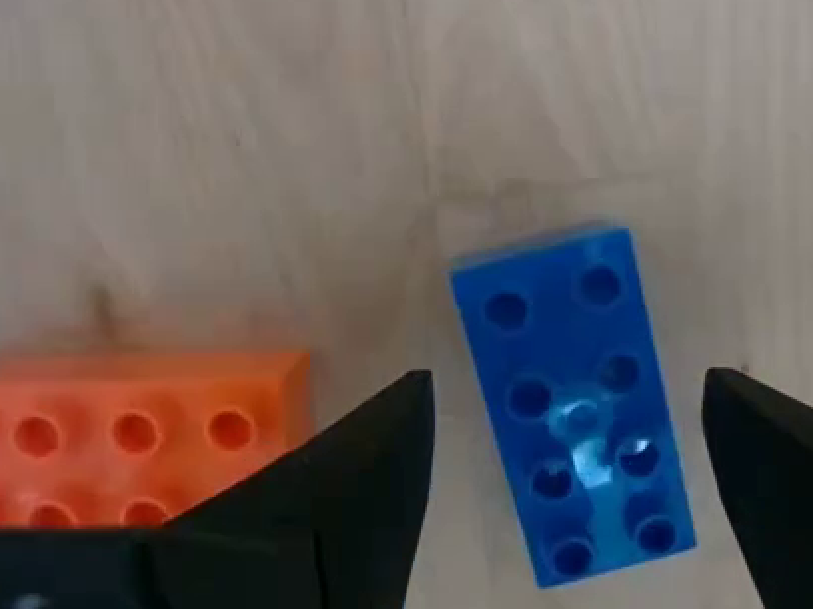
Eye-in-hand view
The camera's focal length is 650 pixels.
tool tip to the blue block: 0.3in
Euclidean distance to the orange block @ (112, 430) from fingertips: 3.0in
